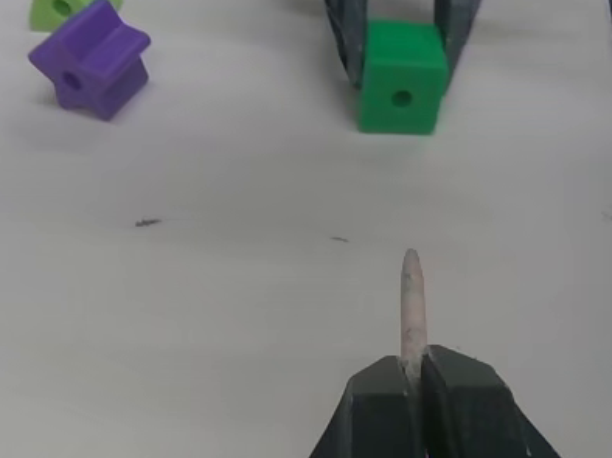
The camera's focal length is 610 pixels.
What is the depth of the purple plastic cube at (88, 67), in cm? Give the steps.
Real size ≈ 3.7 cm
Edges: (57, 97), (131, 27)
Size in pixels = √((131 - 57)² + (97 - 27)²) = 102 px
Distance = focal length · real size / size in pixels = 610 · 3.7 / 102 = 22.1 cm
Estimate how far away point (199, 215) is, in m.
0.199
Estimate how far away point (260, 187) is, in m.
0.208
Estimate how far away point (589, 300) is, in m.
0.189
